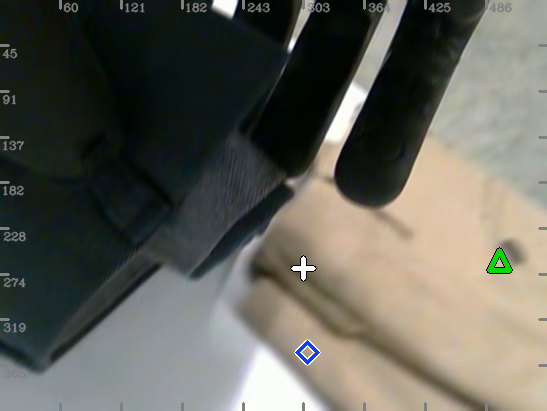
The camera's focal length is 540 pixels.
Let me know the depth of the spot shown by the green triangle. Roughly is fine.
0.31 m

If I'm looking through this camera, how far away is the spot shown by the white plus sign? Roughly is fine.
0.23 m

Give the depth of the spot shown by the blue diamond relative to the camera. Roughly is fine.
0.23 m

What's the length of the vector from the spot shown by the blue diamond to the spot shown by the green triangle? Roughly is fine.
0.14 m

